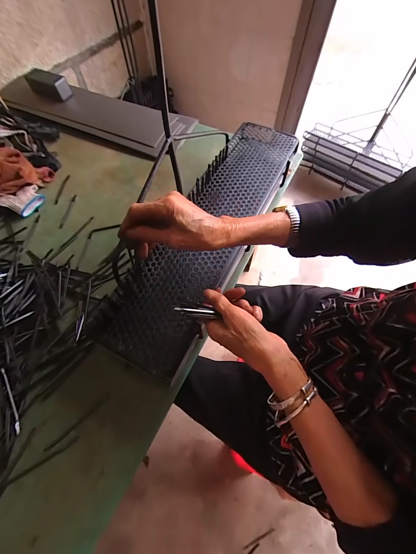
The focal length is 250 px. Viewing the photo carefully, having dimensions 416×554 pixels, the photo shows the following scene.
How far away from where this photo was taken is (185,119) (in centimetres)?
78.1

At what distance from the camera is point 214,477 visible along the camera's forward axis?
0.843m

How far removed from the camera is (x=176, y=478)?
84.0 centimetres

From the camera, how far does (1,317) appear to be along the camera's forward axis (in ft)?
1.443

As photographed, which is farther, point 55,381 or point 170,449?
point 170,449

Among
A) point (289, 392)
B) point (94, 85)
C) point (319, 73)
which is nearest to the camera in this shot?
point (289, 392)

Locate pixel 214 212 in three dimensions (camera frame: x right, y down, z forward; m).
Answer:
(0.013, -0.127, 0.486)

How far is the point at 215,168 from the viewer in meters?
0.529

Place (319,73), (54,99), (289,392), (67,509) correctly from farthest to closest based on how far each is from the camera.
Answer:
(319,73)
(54,99)
(67,509)
(289,392)

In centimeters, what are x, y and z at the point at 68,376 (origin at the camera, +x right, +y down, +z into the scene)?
(-23.6, 16.8, 41.9)

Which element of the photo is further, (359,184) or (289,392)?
(359,184)

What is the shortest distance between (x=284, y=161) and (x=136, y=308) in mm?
453

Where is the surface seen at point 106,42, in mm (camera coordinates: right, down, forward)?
(-470, -1091, 1149)

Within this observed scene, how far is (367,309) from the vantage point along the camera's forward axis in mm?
378

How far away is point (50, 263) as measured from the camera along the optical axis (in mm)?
529

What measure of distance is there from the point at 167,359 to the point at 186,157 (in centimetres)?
57.8

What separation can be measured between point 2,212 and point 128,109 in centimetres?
53.1

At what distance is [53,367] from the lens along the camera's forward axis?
0.425 meters

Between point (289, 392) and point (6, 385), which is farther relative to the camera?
point (6, 385)

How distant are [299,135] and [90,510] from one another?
168.1 cm

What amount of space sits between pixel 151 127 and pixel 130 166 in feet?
0.974

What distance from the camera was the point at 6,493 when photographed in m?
0.347

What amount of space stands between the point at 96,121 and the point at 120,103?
110mm
